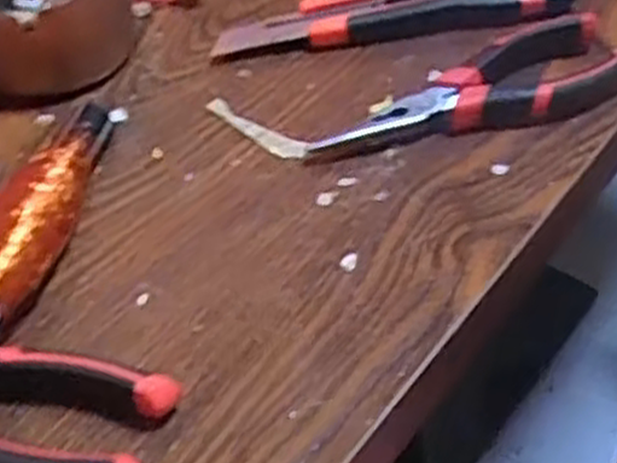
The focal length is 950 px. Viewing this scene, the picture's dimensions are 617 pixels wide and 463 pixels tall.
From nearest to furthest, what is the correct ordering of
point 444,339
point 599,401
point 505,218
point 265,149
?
1. point 444,339
2. point 505,218
3. point 265,149
4. point 599,401

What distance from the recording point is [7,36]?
1.486 ft

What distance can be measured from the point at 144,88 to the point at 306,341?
180 mm

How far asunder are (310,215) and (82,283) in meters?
0.101

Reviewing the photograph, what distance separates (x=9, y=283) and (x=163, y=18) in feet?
0.674

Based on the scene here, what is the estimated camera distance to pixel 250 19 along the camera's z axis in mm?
508

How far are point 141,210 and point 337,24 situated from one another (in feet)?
0.471

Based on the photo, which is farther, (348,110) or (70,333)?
(348,110)

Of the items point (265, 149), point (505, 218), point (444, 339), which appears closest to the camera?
point (444, 339)

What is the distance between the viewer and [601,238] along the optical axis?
127.7cm

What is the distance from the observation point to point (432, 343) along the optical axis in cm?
36.6

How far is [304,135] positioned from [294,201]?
1.64 inches

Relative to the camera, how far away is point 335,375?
35.9 cm

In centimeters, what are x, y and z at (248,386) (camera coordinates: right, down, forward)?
(-2.3, 5.9, 35.9)

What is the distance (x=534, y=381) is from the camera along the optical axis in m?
1.166

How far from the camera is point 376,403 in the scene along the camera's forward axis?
349 millimetres

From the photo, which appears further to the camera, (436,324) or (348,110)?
(348,110)

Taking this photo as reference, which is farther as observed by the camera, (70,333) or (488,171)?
(488,171)

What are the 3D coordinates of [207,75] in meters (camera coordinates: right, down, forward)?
(-0.051, -0.079, 0.487)

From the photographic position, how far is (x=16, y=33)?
450 mm

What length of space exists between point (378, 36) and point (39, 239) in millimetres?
202

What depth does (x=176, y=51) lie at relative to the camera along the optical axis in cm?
50.4

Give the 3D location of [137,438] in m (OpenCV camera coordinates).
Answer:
(-0.062, 0.076, 0.348)
